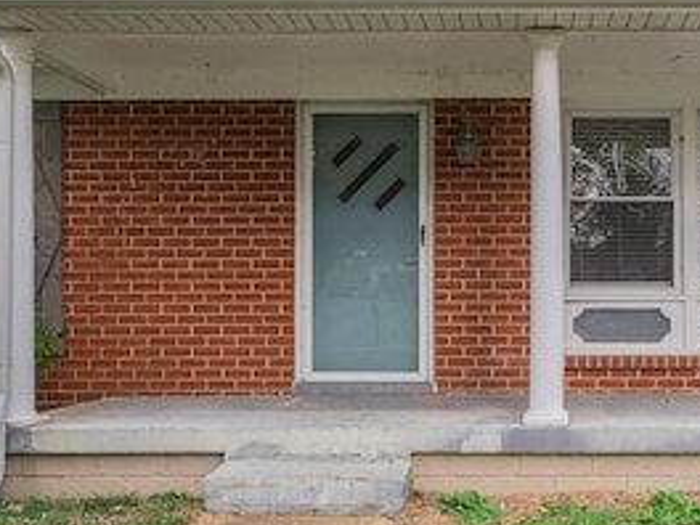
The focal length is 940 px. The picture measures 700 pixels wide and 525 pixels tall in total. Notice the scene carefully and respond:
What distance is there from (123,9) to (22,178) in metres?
1.20

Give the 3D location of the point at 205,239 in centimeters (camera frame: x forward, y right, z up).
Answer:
(737, -103, 16)

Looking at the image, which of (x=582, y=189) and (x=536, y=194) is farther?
(x=582, y=189)

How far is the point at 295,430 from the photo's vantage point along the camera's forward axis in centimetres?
584

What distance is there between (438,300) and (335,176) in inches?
49.1

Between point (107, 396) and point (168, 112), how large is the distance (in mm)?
2166

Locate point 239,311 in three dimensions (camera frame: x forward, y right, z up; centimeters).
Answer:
(731, -79, -38)

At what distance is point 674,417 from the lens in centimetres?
564

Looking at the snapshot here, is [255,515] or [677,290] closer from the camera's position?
[255,515]

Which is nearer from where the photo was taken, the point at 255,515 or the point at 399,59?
the point at 255,515

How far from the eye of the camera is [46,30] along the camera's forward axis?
617cm

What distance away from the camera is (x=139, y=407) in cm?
687

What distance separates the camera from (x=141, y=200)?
7439mm

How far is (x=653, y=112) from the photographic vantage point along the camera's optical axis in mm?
6995

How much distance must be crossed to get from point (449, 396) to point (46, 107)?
3664 millimetres

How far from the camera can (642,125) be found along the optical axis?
7.05 metres

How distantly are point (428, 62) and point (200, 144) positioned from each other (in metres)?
1.85

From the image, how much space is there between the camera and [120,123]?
24.6 ft

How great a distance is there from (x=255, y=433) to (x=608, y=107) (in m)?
3.56

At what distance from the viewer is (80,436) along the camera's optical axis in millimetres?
5963

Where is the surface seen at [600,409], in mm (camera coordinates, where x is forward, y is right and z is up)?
(6040, 1667, -980)
